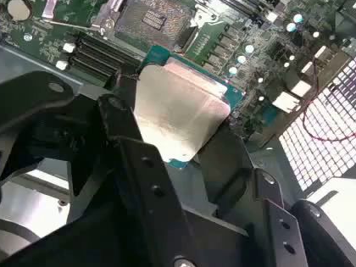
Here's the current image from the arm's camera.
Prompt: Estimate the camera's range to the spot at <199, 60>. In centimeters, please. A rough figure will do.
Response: Maybe 33 cm.

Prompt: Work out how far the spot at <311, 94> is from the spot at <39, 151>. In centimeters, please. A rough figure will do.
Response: That's roughly 29 cm.

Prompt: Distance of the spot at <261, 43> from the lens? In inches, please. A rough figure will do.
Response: I'd say 13 in.

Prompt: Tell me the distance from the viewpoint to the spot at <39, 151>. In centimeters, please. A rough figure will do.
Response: Roughly 10 cm from the viewpoint.

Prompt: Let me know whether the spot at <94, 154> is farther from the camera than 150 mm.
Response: no

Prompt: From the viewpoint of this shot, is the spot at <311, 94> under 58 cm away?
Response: yes

